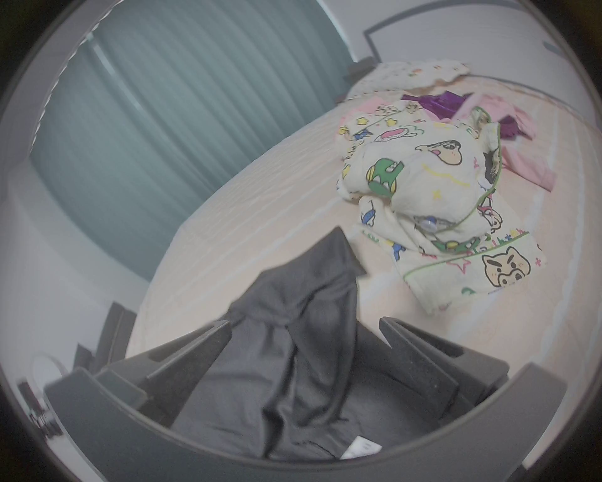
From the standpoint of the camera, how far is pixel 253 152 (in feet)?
4.116

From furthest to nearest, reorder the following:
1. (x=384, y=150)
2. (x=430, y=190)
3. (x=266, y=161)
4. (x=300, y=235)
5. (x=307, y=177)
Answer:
(x=266, y=161)
(x=307, y=177)
(x=300, y=235)
(x=384, y=150)
(x=430, y=190)

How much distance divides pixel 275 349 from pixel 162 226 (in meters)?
1.885

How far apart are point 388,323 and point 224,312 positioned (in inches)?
9.47

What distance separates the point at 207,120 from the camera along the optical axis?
983 mm

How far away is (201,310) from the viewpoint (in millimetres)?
269

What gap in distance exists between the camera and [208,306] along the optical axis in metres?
0.265

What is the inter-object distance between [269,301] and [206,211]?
824 mm

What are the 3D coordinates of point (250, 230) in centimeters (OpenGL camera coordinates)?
(-11.1, 2.4, -35.2)

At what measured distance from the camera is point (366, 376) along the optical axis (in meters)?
0.092

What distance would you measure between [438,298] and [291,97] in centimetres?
155.4

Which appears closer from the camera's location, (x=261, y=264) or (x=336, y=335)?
(x=336, y=335)

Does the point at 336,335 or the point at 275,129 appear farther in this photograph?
the point at 275,129

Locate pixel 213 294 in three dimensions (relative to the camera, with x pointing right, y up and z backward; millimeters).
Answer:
(-167, -102, -279)

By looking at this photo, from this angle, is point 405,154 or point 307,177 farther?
point 307,177

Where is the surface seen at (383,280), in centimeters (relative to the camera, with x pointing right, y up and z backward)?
(8.0, -3.8, -14.5)

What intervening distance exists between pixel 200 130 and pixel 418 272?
5.121ft

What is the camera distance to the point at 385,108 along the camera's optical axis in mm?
235

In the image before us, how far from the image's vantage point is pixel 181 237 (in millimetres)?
823

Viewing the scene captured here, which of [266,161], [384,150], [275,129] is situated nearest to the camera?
[384,150]

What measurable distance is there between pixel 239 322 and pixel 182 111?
1.558 m

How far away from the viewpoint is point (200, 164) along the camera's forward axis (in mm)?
1171

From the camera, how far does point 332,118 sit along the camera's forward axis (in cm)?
68.6
